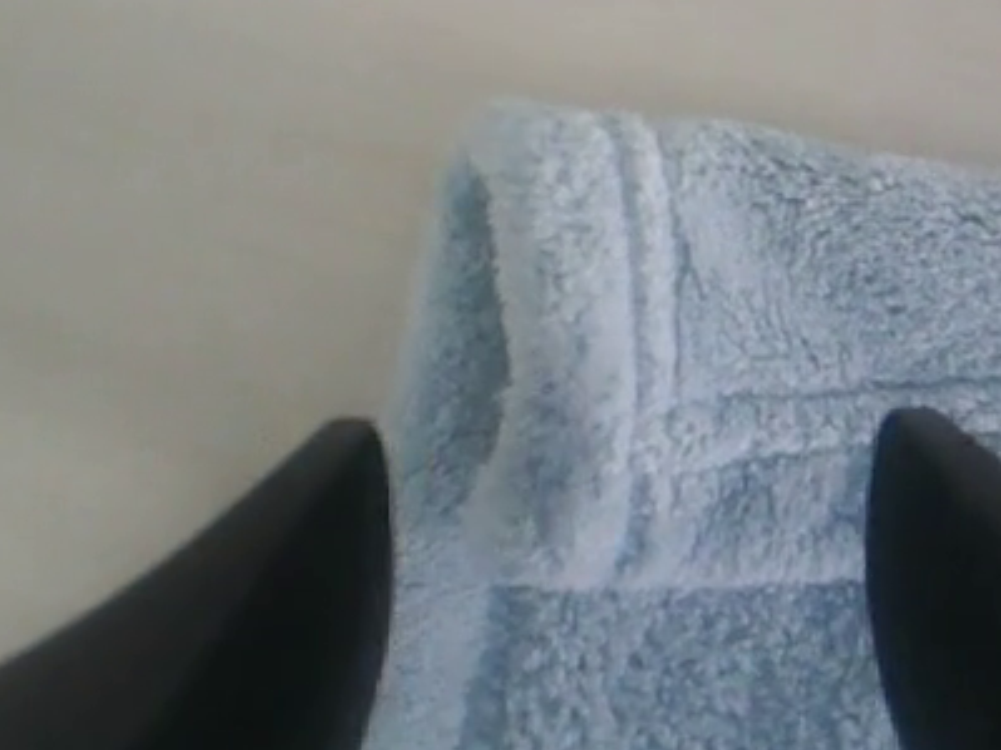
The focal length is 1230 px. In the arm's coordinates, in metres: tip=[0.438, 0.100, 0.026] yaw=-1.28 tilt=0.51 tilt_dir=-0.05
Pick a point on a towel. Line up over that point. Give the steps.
Towel: at (676, 314)
Spot straight below the gripper: (594, 523)
Gap right in the image: about 0.011 m
Gap up in the image: about 0.026 m
Image right, in the arm's axes = (cos(yaw), sin(yaw)) = (cos(-1.28), sin(-1.28)) = (0.287, -0.958)
Image up, in the arm's axes = (-sin(yaw), cos(yaw)) = (0.958, 0.287)
Move = gap right * image right + gap up * image up = 0.011 * (0.287, -0.958) + 0.026 * (0.958, 0.287) = (0.028, -0.003) m
Goal = tip + move = (0.438, 0.100) + (0.028, -0.003) = (0.466, 0.097) m
Length of the move = sqrt(0.028^2 + (-0.003)^2) = 0.028 m
Lined up to begin with (within 0.02 m)? 0.028 >= 0.02, so no
